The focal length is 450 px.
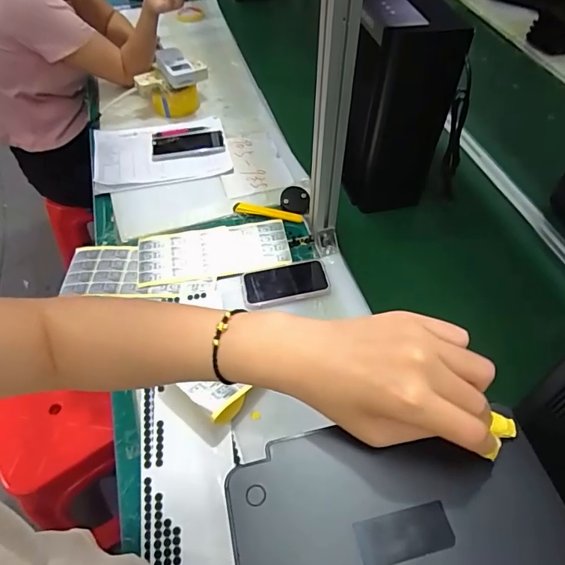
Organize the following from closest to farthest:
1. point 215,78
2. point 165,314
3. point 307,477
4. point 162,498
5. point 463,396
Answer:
point 463,396 < point 307,477 < point 165,314 < point 162,498 < point 215,78

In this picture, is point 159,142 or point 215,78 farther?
point 215,78

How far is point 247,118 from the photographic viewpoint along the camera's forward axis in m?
1.15

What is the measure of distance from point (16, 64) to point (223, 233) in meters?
0.67

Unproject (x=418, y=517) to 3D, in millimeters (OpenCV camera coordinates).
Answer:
(80, 137, 260)

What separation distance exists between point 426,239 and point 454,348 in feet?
2.26

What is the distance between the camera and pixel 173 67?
105.9cm

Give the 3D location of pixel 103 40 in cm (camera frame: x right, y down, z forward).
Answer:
(-42.8, -58.0, 111.2)

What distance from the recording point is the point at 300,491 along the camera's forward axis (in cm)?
27.2

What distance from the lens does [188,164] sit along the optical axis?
1.02 metres

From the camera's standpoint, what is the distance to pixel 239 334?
301 millimetres

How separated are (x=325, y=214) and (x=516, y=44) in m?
0.99

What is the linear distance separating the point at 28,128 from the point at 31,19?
285 millimetres

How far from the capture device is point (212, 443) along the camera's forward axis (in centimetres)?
63.4

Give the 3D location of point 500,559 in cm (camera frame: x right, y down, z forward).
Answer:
(12.0, 15.2, 24.2)

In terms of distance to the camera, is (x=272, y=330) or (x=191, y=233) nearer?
(x=272, y=330)

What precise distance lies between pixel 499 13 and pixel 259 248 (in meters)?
1.29

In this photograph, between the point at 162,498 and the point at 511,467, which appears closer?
the point at 511,467

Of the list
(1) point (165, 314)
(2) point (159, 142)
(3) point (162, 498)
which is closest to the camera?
(1) point (165, 314)

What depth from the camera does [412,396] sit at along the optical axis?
238 mm

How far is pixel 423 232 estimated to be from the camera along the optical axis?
35.77 inches

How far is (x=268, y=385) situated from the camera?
293mm

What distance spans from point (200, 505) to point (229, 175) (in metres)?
0.65
